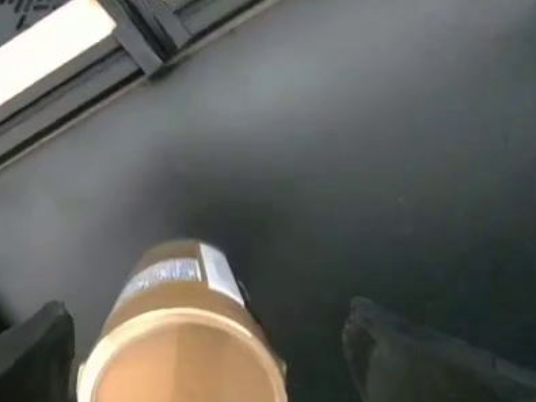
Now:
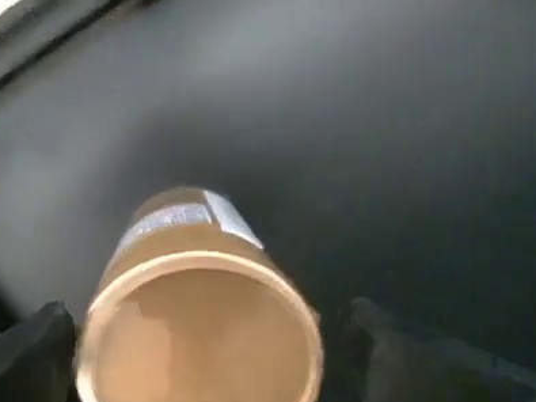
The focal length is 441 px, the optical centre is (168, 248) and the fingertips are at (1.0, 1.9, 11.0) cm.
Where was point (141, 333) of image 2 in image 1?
[135, 374]
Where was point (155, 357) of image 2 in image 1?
[147, 397]
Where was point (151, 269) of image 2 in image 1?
[146, 320]
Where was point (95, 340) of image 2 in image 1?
[96, 379]
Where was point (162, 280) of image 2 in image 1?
[155, 329]
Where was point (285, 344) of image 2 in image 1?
[255, 390]
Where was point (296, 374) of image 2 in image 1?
out of view
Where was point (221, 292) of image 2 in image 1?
[204, 342]
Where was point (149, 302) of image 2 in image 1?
[143, 347]
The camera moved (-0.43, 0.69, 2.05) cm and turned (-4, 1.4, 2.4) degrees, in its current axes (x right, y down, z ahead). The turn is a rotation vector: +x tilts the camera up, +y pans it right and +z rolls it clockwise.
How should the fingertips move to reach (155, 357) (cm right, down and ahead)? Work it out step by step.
In image 1: (147, 397)
Lens distortion: small
Without the rotation = (147, 397) rotated by (4, -1.4, -2.4) degrees = (142, 365)
Shift in x = 142 − 155 = -13 px
Pixels from centre = 142 − 168 = -26 px
Depth = (focal length × move right − pixels from centre × move ahead) ÷ shift = (441 × (-0.43) − (-26) × 2.05) ÷ (-13) = (-189.63 − (-53.3)) ÷ (-13) = -136.33 ÷ (-13) = 10.5 cm
Right of the camera = (x − centre x) × depth ÷ focal length = (155 − 168) × 10.5 ÷ 441 = -0.3 cm
Down from the camera = (y − centre y) × depth ÷ focal length = (357 − 248) × 10.5 ÷ 441 = 2.6 cm
Offset = (right, down, depth) − fingertips = (-0.3, 2.6, 10.5) − (1.0, 1.9, 11.0) = (-1.3, 0.7, -0.5) cm
Between the fingers? yes
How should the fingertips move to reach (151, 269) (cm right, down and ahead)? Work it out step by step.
In image 1: (146, 320)
Lens distortion: small
Without the rotation = (146, 320) rotated by (4, -1.4, -2.4) degrees = (138, 290)
Shift in y = 290 − 269 = 21 px
Pixels from centre = 290 − 248 = 42 px
Depth = (focal length × move down − pixels from centre × move ahead) ÷ shift = (441 × 0.69 − 42 × 2.05) ÷ 21 = (304.29 − 86.1) ÷ 21 = 218.19 ÷ 21 = 10.4 cm
Right of the camera = (x − centre x) × depth ÷ focal length = (151 − 168) × 10.4 ÷ 441 = -0.4 cm
Down from the camera = (y − centre y) × depth ÷ focal length = (269 − 248) × 10.4 ÷ 441 = 0.5 cm
Offset = (right, down, depth) − fingertips = (-0.4, 0.5, 10.4) − (1.0, 1.9, 11.0) = (-1.4, -1.4, -0.6) cm
Between the fingers? maybe
